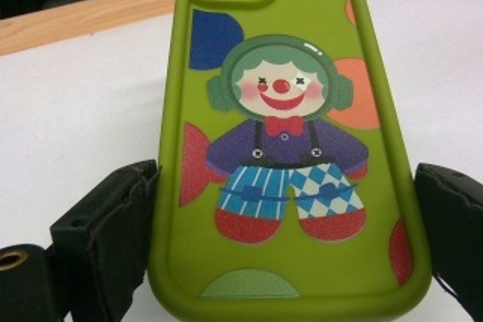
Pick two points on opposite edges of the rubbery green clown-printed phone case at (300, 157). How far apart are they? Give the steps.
Actual size ≈ 6.9 cm
Edges: (160, 157), (405, 157)
Apparent size = 405 − 160 = 245 px
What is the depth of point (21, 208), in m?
0.185
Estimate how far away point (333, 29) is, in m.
0.115
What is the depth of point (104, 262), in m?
0.064
